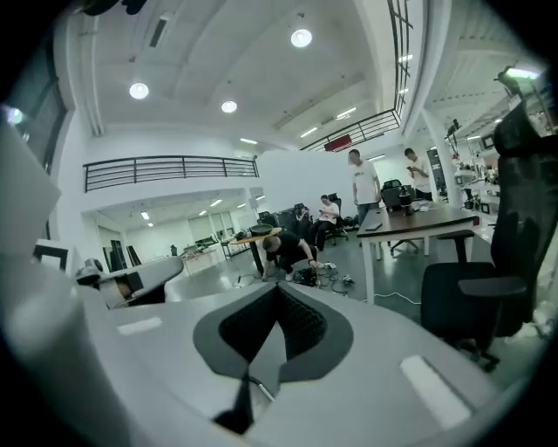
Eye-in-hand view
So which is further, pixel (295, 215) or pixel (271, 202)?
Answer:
Pixel (271, 202)
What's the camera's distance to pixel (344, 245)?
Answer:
2.61m
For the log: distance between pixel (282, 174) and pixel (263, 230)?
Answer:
3.20m
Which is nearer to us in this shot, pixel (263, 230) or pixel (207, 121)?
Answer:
Pixel (263, 230)
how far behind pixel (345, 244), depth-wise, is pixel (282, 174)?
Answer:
2.05m
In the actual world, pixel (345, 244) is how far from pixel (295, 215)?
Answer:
1.85m
